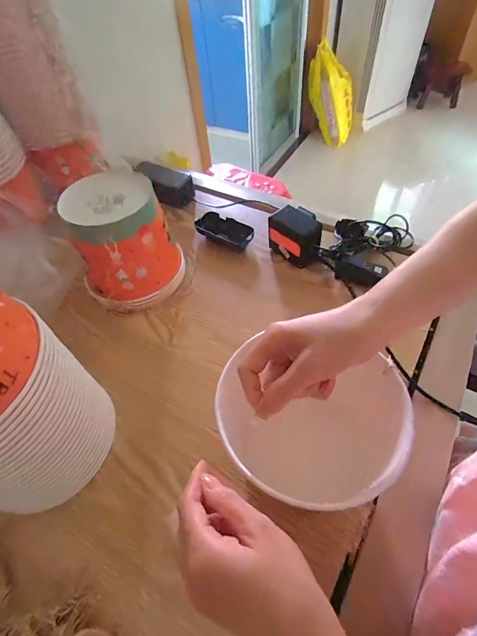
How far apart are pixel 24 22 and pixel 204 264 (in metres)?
0.437

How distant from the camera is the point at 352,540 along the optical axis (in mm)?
344

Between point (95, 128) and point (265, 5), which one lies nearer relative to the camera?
point (95, 128)

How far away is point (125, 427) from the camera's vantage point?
1.393ft

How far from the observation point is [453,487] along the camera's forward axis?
0.340 metres

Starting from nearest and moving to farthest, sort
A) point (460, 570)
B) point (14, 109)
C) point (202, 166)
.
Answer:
point (460, 570), point (14, 109), point (202, 166)

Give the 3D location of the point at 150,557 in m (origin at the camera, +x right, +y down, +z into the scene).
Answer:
(-0.088, 0.240, 0.343)

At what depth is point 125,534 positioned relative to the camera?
0.356 m

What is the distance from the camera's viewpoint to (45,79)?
561 millimetres

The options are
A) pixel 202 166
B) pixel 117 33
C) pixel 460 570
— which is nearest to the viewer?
pixel 460 570

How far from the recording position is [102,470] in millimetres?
394

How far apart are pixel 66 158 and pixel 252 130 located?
6.167ft

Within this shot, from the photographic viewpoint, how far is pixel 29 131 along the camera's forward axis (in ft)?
1.947

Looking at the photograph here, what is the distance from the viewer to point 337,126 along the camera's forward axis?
7.024 ft

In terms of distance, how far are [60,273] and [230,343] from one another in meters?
0.305

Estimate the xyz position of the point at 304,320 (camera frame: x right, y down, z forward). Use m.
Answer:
(0.052, 0.002, 0.271)

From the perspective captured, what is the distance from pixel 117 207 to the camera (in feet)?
1.532

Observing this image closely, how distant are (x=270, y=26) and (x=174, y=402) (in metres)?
1.973

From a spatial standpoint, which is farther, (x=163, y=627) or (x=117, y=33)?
(x=117, y=33)

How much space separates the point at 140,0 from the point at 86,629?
4.793ft

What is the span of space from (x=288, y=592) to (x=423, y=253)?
265 millimetres

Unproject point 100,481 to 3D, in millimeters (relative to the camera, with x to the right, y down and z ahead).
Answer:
(-156, 185, 389)

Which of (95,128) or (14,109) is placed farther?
(95,128)
